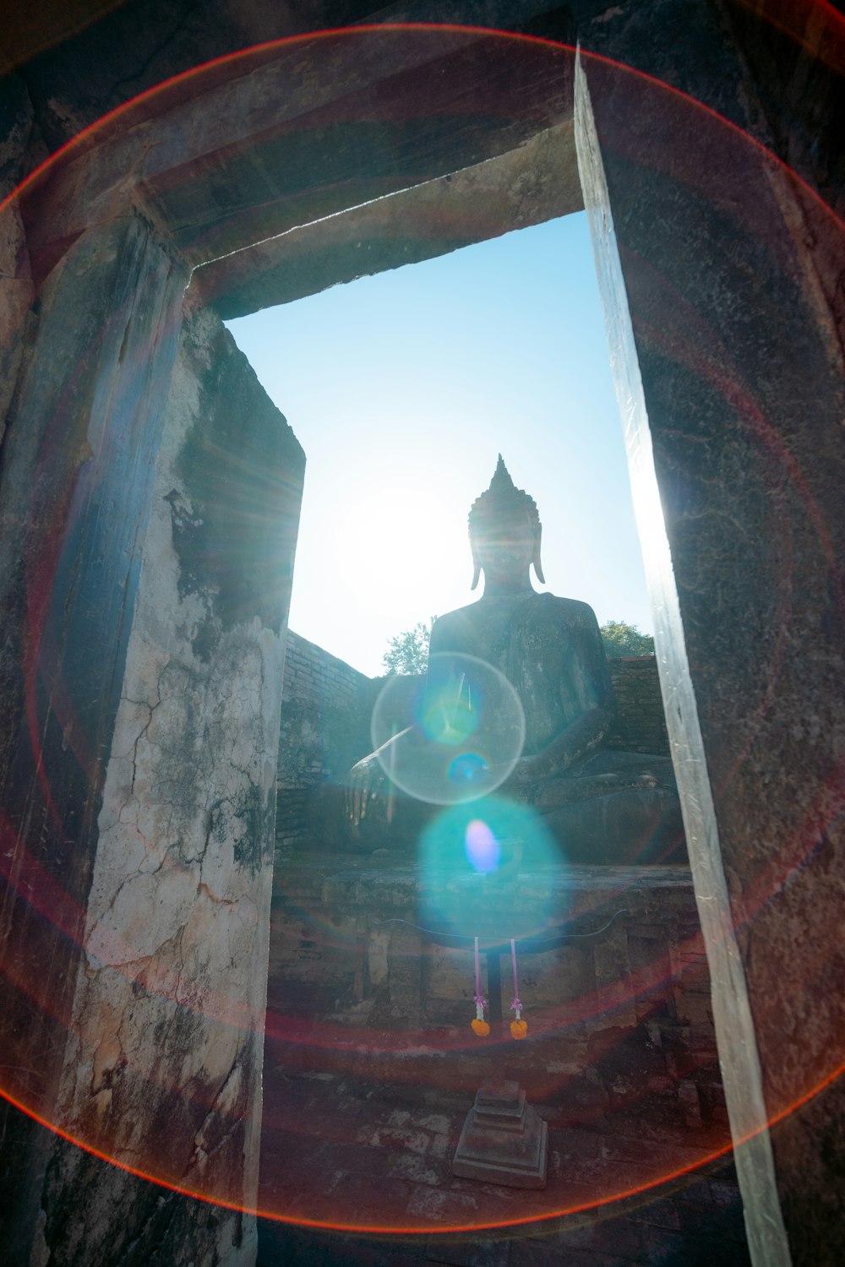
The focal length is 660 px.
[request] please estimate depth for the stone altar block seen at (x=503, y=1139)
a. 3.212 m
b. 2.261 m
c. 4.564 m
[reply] a
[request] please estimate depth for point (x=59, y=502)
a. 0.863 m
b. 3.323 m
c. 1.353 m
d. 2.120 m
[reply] d
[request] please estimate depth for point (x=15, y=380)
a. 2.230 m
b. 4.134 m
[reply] a
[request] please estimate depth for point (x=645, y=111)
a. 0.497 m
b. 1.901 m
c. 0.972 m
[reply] b
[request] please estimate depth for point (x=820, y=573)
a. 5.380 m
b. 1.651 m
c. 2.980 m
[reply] b
